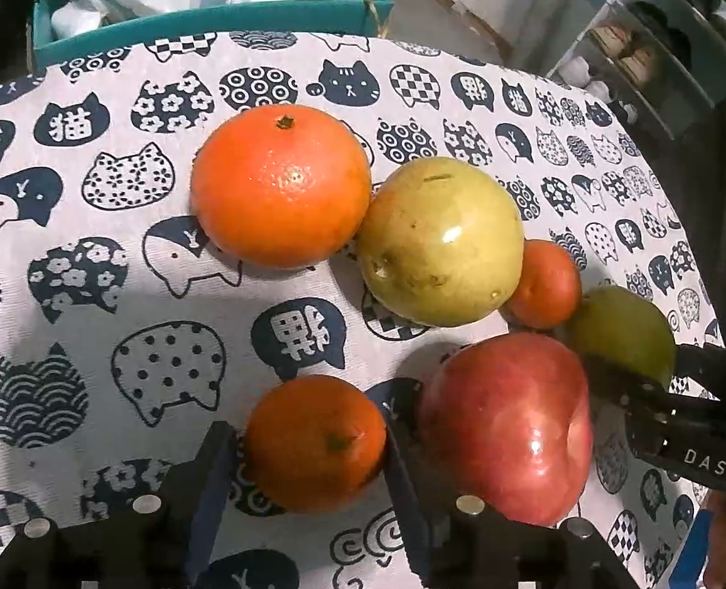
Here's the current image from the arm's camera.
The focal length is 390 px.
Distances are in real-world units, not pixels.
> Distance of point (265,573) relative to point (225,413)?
Approx. 61 mm
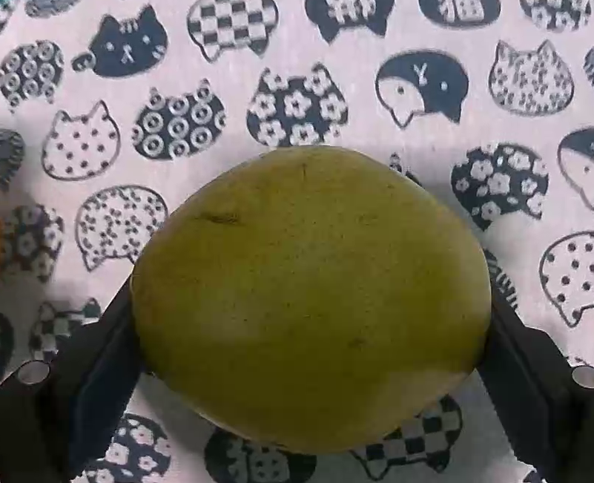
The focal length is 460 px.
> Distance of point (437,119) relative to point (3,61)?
Approx. 216 mm
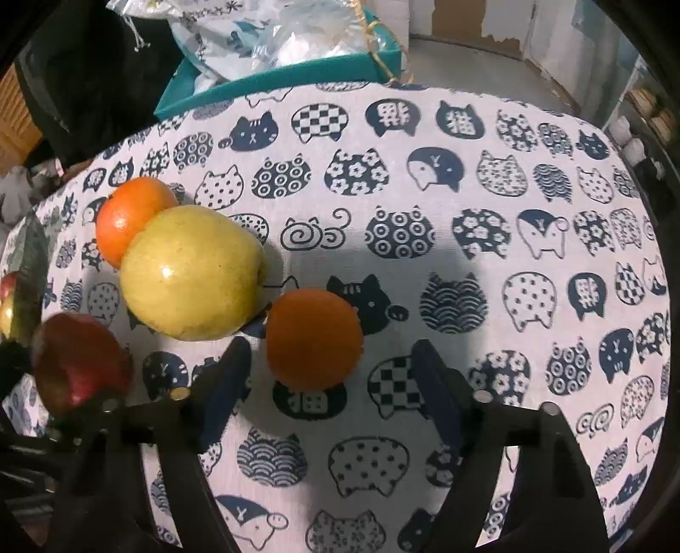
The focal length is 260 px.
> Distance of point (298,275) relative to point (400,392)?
Approx. 84 mm
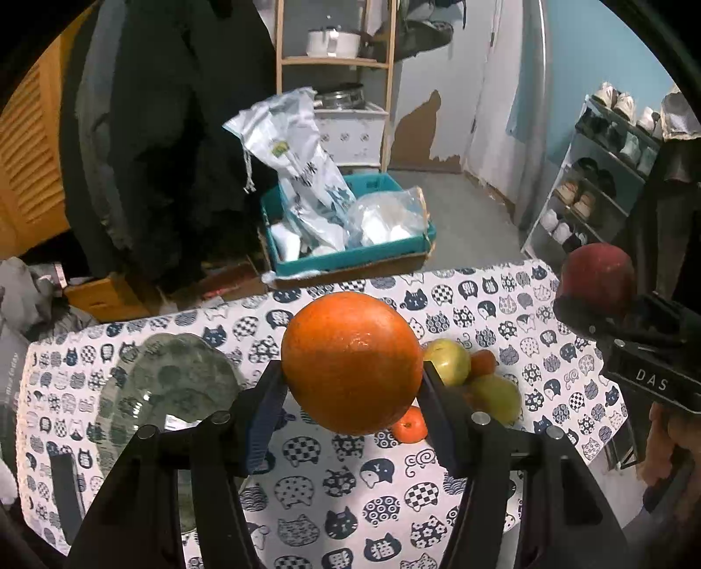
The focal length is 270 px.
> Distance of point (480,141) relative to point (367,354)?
Approx. 1937 mm
